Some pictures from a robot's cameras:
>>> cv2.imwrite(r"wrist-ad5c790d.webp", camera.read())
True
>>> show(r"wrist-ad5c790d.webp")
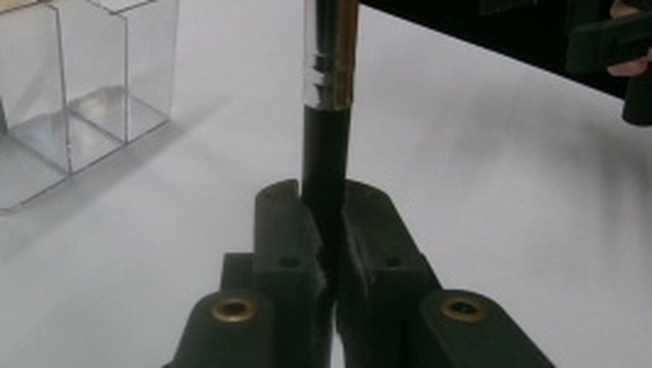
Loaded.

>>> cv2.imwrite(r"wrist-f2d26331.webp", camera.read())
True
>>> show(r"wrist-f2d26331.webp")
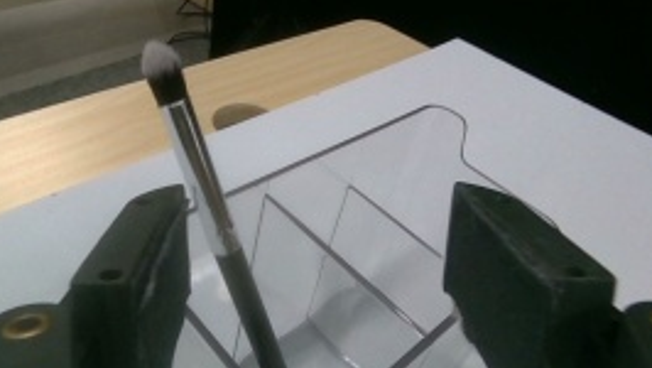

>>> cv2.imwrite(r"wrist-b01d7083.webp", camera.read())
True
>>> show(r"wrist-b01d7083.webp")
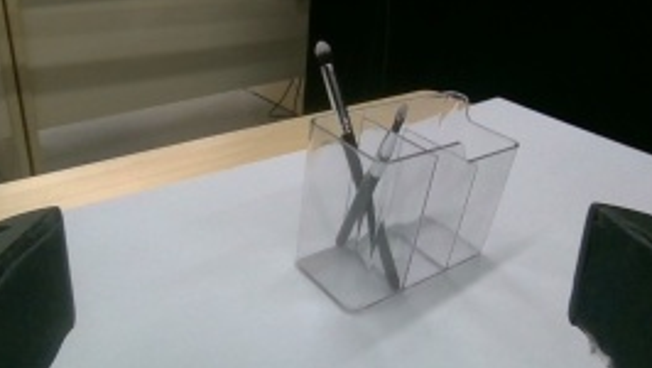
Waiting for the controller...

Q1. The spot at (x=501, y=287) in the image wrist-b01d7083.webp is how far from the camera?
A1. 357 mm

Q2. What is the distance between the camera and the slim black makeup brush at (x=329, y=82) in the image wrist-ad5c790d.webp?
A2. 81 mm

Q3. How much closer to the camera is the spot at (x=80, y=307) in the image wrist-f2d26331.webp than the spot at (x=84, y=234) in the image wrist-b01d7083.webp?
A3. 278 mm

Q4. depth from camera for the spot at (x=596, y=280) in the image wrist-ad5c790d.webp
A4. 315 mm

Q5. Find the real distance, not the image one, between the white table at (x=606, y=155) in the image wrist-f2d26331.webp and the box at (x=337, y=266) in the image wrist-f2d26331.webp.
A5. 334 mm

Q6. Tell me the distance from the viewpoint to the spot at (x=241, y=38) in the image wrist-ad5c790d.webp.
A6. 450 mm

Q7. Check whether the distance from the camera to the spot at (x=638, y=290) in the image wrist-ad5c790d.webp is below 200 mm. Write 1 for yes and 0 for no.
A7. 0

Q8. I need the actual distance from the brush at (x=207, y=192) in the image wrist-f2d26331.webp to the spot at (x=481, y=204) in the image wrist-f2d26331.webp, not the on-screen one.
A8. 56 mm

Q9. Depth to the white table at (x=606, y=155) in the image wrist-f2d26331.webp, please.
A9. 405 mm

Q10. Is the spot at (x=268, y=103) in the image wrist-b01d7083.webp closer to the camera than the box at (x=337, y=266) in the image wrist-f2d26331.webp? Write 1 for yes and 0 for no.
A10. 0

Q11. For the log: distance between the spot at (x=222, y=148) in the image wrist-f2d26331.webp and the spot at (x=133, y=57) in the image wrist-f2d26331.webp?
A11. 1473 mm

